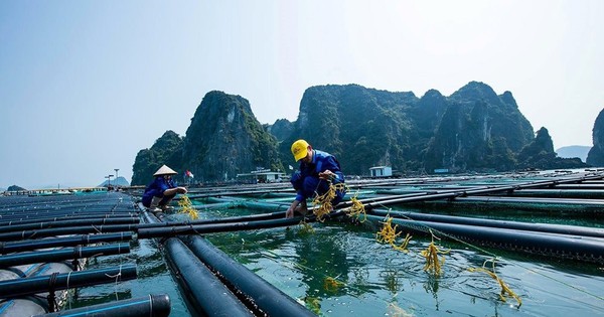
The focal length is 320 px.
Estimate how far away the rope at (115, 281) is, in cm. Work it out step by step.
Edges: (118, 265), (115, 300)
Real size: about 15.7 cm
Size in pixels = sqrt((118 - 115)^2 + (300 - 265)^2) = 35 px
Distance from the camera = focal length * real size / size in pixels = 320 * 15.7 / 35 = 143.5 cm
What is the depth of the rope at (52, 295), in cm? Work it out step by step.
Edges: (53, 272), (53, 312)
Real size: about 18.9 cm
Size in pixels = 312 - 272 = 40 px
Distance from the camera = focal length * real size / size in pixels = 320 * 18.9 / 40 = 151.2 cm
